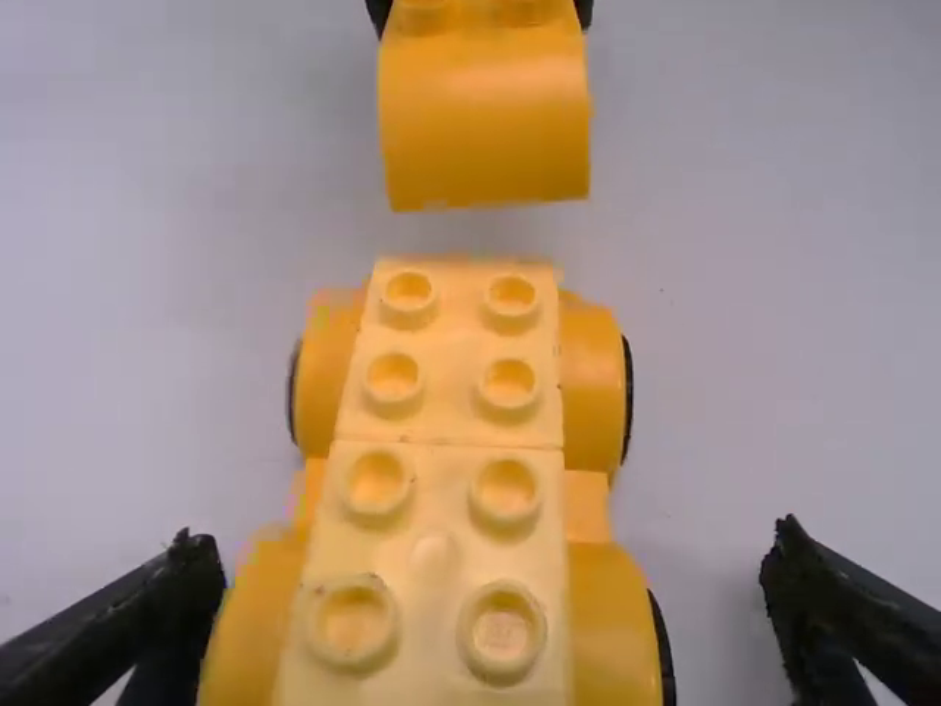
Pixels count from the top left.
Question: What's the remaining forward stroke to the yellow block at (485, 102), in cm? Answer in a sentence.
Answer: Counting only the direction the gripper points, the yellow block at (485, 102) is ahead of the jaw tips by 3.1 centimeters.

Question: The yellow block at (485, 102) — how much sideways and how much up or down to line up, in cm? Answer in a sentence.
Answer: Along its own axes, the gripper should go toward the yellow block at (485, 102) by 0.0 centimeters to the left and 6.9 centimeters up.

